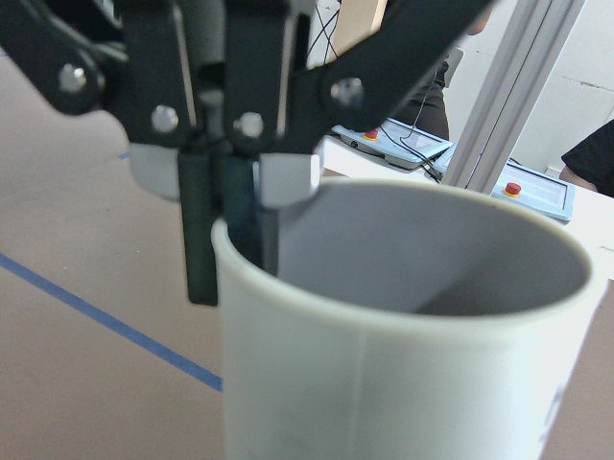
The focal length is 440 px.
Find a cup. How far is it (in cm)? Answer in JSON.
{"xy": [416, 330], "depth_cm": 6.6}
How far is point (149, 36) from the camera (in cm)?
7.9
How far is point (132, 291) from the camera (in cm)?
36.8
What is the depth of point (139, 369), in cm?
30.7
